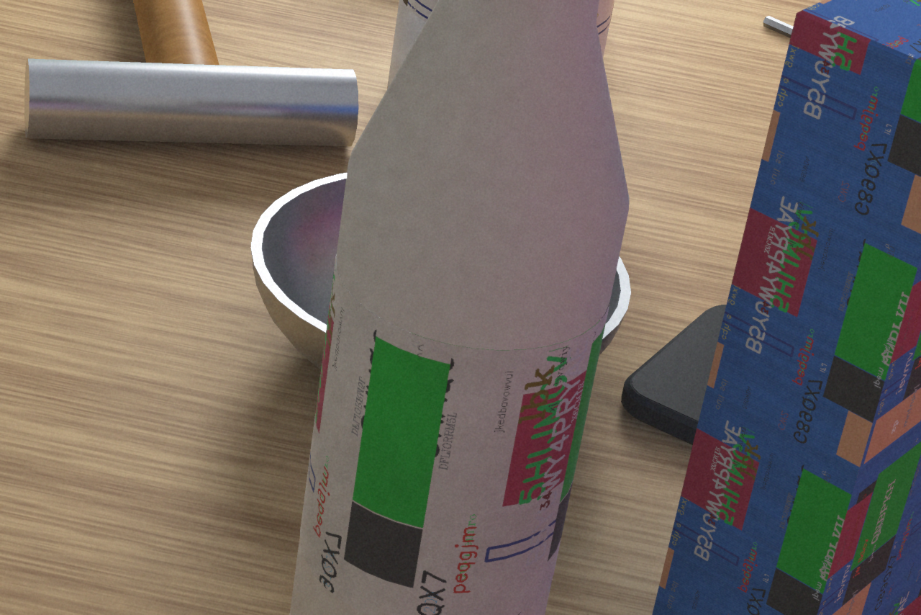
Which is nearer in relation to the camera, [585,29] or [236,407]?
[585,29]

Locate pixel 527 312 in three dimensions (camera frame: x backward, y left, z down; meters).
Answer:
(-0.451, -0.014, 0.001)

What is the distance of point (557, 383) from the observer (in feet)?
1.529

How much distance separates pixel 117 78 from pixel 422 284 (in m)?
0.312

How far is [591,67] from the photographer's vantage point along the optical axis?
44.3cm

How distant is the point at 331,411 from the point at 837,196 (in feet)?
0.389

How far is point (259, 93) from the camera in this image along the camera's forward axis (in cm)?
74.3

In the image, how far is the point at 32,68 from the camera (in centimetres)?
72.7

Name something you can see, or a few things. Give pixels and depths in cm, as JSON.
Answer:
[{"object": "hammer", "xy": [187, 92], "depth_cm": 73.7}]

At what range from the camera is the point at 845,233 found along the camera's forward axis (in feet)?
1.562

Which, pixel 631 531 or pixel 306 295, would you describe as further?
pixel 306 295

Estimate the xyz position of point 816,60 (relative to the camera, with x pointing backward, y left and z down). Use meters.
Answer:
(-0.466, -0.075, -0.052)

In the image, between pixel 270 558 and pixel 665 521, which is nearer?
pixel 270 558

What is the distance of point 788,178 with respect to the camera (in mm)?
481

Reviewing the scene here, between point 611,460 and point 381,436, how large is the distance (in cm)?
17.0

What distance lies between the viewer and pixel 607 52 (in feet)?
2.842

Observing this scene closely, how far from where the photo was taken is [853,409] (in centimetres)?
49.0

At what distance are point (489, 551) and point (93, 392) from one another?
178 mm
